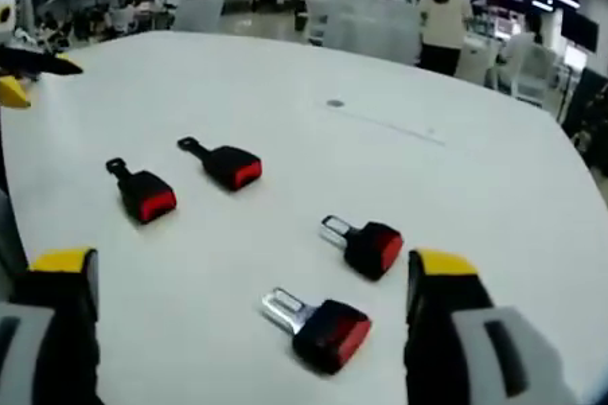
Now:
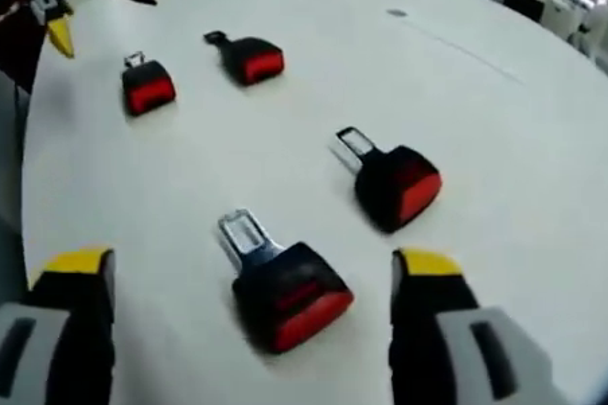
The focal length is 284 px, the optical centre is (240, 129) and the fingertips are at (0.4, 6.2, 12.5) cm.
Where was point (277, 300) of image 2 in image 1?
[323, 342]
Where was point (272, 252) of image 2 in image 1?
[311, 309]
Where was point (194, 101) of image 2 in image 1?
[192, 207]
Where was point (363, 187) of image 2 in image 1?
[351, 256]
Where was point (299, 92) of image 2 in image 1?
[277, 190]
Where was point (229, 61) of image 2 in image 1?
[212, 169]
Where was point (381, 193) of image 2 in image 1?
[365, 256]
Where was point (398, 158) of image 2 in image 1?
[370, 230]
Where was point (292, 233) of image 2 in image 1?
[316, 295]
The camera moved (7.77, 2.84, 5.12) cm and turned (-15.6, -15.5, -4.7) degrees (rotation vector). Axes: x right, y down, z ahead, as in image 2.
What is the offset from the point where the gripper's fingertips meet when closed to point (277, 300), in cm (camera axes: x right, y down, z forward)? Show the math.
Match in image 1: (323, 342)
Lens distortion: too large to triangulate
Depth ~ 11.2 cm
Right of the camera ~ 1.7 cm
Down from the camera ~ 7.8 cm
From the fingertips = (right, down, depth) - fingertips = (1.7, 7.8, 11.2) - (0.4, 6.2, 12.5) = (1.3, 1.6, -1.3) cm
Is that point where the fingertips would close? maybe
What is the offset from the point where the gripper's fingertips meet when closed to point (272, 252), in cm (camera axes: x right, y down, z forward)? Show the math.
Match in image 1: (311, 309)
Lens distortion: too large to triangulate
Depth ~ 14.7 cm
Right of the camera ~ 1.8 cm
Down from the camera ~ 6.8 cm
From the fingertips = (right, down, depth) - fingertips = (1.8, 6.8, 14.7) - (0.4, 6.2, 12.5) = (1.4, 0.6, 2.2) cm
Is that point where the fingertips would close? no
